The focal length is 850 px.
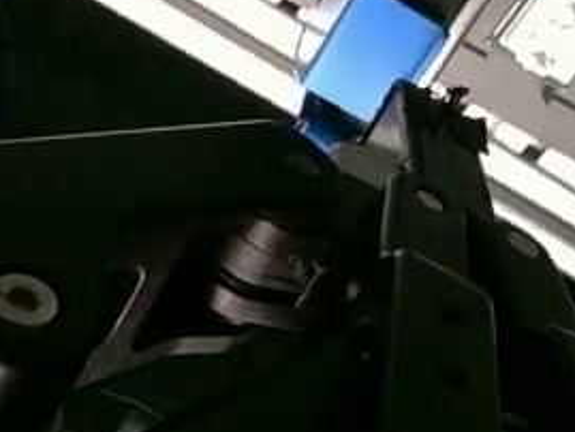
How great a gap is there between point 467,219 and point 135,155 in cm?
5.2

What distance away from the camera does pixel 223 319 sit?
11.2 centimetres

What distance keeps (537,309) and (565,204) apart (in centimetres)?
26.5

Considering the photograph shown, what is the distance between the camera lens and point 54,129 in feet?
4.233

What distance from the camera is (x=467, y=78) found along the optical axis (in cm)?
32.7

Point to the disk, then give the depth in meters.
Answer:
(373, 50), 0.171 meters

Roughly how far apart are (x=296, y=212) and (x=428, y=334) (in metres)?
0.027

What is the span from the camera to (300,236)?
0.365 ft

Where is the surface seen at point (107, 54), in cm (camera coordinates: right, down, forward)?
(-25.6, -23.1, 122.5)

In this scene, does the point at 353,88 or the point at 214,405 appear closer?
the point at 214,405

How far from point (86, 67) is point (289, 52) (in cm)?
95.8

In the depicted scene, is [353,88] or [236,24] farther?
[236,24]

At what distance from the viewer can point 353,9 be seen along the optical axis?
6.57 inches

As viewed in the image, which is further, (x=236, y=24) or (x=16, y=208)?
(x=236, y=24)

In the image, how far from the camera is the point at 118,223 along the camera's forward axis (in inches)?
3.57

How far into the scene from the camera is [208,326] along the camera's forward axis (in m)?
0.112

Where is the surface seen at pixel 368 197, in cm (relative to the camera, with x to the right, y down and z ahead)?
(1.2, -0.3, 12.5)

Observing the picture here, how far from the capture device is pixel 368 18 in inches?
6.60
